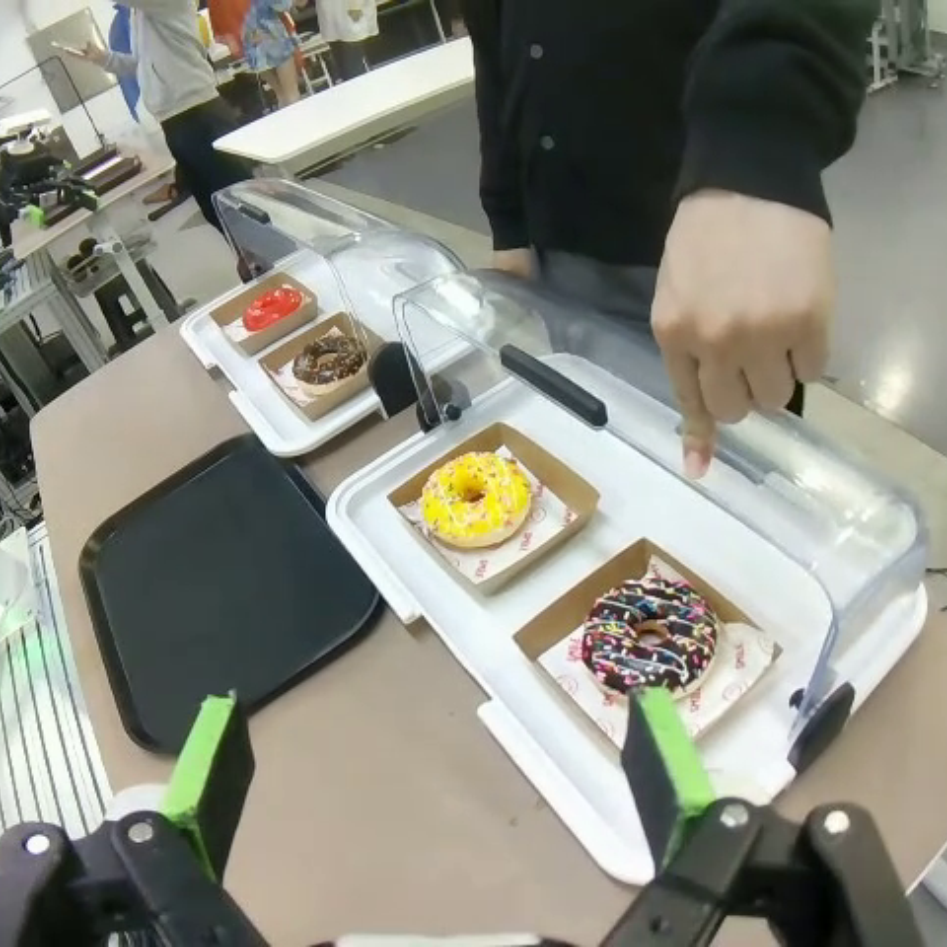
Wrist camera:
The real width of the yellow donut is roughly 9.0 centimeters.
